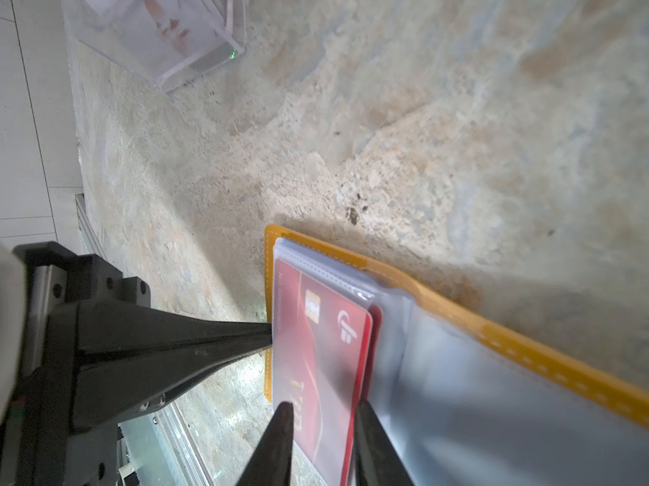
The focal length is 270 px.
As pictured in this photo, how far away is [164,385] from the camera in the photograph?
105mm

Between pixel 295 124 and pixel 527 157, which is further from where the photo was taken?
pixel 295 124

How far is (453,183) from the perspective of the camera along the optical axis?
82 mm

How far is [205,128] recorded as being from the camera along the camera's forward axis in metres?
0.172

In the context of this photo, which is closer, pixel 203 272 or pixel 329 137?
pixel 329 137

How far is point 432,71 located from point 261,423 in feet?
0.667

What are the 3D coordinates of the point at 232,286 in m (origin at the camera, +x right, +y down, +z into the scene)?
(-0.061, 0.028, 0.178)

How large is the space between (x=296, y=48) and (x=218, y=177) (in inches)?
3.34

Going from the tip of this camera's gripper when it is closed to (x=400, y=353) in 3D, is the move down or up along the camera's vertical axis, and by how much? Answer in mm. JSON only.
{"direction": "up", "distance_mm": 21}

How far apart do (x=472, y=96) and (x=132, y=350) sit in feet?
0.473

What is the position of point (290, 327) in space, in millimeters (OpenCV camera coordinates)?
(-15, 36, 120)

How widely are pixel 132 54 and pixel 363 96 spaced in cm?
16.4

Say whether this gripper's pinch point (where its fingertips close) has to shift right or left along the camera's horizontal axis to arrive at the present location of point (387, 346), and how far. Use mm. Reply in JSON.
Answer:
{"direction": "right", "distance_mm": 24}

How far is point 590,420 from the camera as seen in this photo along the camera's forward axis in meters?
0.062

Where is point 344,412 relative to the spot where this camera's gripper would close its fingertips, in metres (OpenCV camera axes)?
(0.011, 0.003, 0.009)

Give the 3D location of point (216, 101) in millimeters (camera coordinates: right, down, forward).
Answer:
(-61, -74, 158)

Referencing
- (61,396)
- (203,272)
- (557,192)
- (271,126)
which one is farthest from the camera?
(203,272)

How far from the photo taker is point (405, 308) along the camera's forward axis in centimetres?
8.8

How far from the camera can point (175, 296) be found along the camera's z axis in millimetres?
254

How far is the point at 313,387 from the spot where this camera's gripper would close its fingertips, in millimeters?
22

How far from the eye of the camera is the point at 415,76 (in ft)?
0.279

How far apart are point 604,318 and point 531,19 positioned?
2.61 inches

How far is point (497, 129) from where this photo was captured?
2.89 inches

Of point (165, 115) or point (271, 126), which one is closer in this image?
point (271, 126)

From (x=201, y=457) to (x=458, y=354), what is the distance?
326 mm

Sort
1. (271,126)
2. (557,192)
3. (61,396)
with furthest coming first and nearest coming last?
(271,126) > (61,396) > (557,192)

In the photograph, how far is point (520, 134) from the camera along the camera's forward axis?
7.0cm
